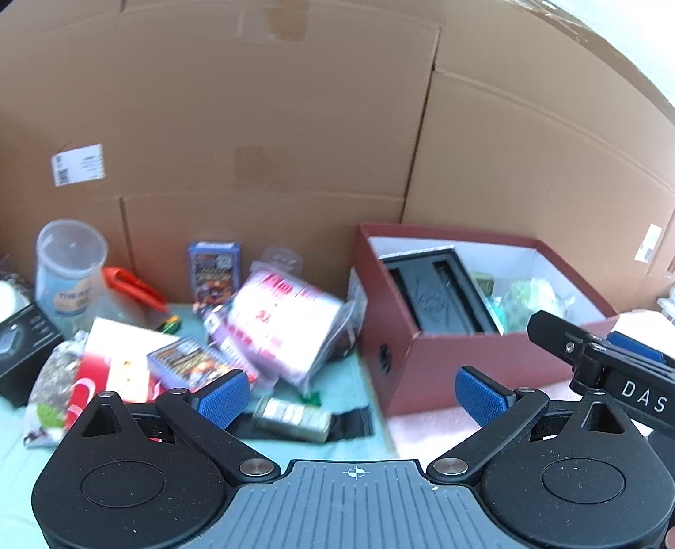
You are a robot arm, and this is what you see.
farther target (point (94, 354), point (464, 118)) ... point (464, 118)
front-most of point (411, 396), point (174, 216) ... point (411, 396)
further back: point (183, 329) or point (552, 220) ... point (552, 220)
line length point (552, 220) to point (219, 263) ... 47 centimeters
range to point (219, 263) ... 37 centimeters
estimated 3D distance, point (183, 329) to point (411, 396) ... 27 centimeters
